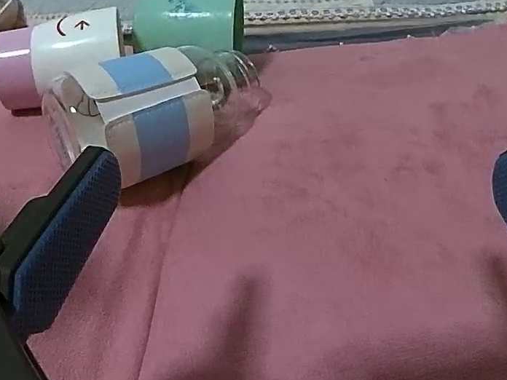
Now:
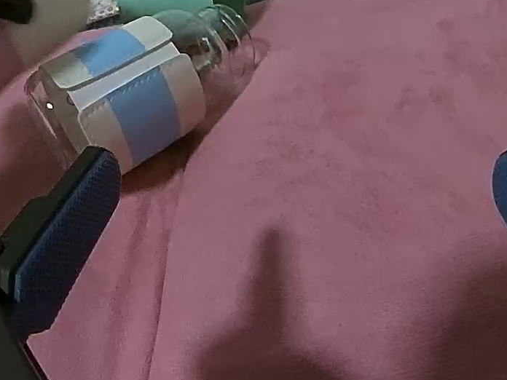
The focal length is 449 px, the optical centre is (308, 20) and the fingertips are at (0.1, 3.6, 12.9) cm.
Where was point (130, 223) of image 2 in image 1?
[125, 234]
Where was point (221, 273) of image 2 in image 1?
[223, 289]
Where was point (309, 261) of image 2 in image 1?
[313, 287]
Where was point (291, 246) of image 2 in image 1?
[295, 272]
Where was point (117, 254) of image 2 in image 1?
[110, 260]
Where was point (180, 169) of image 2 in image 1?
[177, 192]
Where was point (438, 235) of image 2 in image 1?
[428, 276]
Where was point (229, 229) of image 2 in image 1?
[231, 252]
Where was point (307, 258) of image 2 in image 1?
[311, 284]
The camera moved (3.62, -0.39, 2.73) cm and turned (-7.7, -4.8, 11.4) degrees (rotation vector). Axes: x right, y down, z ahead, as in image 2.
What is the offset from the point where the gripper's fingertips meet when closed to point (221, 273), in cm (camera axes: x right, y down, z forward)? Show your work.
Same point in image 1: (223, 289)
Lens distortion: too large to triangulate
Depth ≈ 15.6 cm
Right of the camera ≈ -3.4 cm
Down from the camera ≈ 10.1 cm
From the fingertips = (right, down, depth) − fingertips = (-3.4, 10.1, 15.6) − (0.1, 3.6, 12.9) = (-3.5, 6.5, 2.7) cm
Between the fingers? no
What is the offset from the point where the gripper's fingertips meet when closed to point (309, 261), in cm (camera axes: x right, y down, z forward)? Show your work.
Same point in image 1: (313, 287)
Lens distortion: too large to triangulate
Depth ≈ 14.9 cm
Right of the camera ≈ 0.1 cm
Down from the camera ≈ 8.9 cm
From the fingertips = (right, down, depth) − fingertips = (0.1, 8.9, 14.9) − (0.1, 3.6, 12.9) = (0.0, 5.3, 2.0) cm
Between the fingers? no
